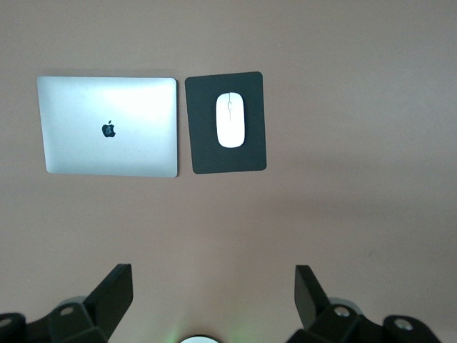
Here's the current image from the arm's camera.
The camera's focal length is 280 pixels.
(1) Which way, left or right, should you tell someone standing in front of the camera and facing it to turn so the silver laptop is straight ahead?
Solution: right
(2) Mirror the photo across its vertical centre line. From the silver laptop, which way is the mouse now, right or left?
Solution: left
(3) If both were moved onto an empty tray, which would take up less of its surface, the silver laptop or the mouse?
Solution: the mouse
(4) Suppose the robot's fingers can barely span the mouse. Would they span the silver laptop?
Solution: no
